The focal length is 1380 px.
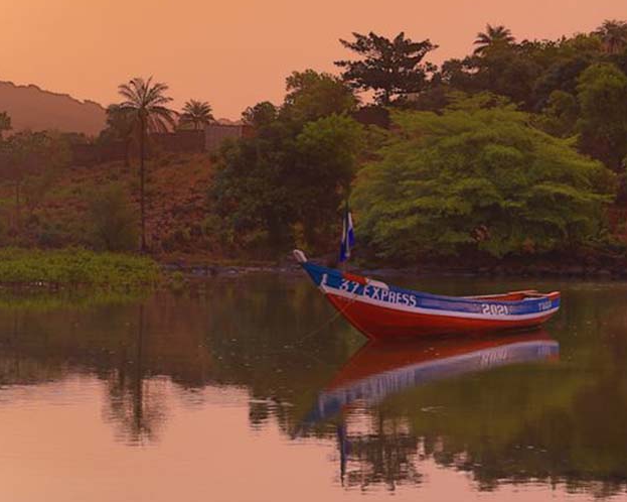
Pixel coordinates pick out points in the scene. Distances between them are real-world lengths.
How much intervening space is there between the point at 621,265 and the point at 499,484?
2256 inches

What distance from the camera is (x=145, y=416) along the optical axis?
21074 millimetres

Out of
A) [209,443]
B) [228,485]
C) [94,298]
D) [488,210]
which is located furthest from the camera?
[488,210]

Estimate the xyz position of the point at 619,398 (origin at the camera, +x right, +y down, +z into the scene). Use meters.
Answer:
(5.21, 2.52, 23.83)

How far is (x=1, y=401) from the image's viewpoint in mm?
22208

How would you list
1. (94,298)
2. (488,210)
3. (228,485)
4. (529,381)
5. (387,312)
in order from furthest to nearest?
(488,210) > (94,298) > (387,312) > (529,381) > (228,485)

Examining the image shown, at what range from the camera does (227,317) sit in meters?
41.3

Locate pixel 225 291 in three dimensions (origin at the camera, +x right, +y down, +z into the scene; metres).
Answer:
(-3.45, 1.61, 54.13)

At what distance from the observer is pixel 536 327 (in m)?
36.7

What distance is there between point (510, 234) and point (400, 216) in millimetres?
5960

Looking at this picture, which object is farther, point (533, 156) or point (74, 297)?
point (533, 156)

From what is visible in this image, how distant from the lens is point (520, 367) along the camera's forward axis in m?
28.5

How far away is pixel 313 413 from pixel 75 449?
4.74 meters

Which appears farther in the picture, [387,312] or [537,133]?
[537,133]

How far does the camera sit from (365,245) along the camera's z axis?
75.2 meters

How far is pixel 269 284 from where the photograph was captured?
196 feet

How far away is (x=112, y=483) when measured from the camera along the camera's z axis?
15937 millimetres

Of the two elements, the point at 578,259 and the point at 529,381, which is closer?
the point at 529,381

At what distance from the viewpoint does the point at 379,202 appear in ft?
238

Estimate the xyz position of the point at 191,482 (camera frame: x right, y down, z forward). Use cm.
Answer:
(-143, 272, 1615)

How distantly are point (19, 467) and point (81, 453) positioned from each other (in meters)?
1.25

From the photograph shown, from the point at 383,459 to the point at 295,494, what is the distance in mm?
2464

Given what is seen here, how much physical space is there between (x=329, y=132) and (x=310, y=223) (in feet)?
17.7
